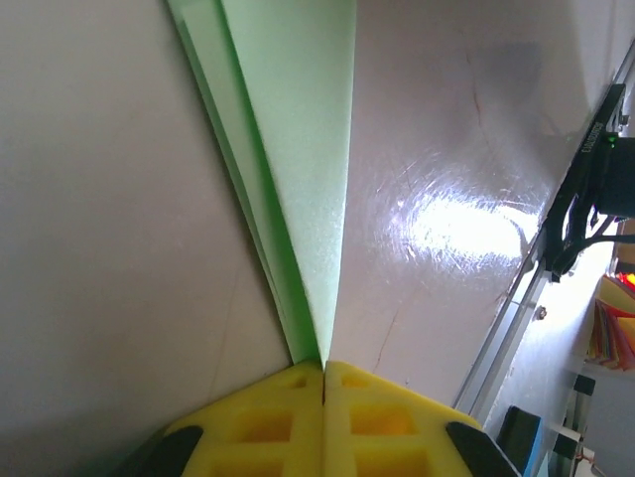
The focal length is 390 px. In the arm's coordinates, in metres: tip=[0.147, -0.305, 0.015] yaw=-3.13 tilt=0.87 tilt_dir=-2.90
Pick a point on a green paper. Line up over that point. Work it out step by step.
Green paper: pixel (272, 62)
Where the gripper would land: (313, 377)
Gap right in the image ≈ -0.013 m
Gap up in the image ≈ 0.070 m
Image right, in the arm's axes = (cos(yaw), sin(yaw)) = (cos(-3.13), sin(-3.13)) = (-1.000, -0.012)
Image up, in the arm's axes = (-sin(yaw), cos(yaw)) = (0.012, -1.000)
Move = gap right * image right + gap up * image up = -0.013 * (-1.000, -0.012) + 0.070 * (0.012, -1.000) = (0.014, -0.070) m
New position = tip + move = (0.147, -0.305) + (0.014, -0.070) = (0.161, -0.375) m
Length of the move = sqrt(0.014^2 + (-0.070)^2) = 0.071 m
Lined up before the move (within 0.02 m)? 0.071 >= 0.02, so no
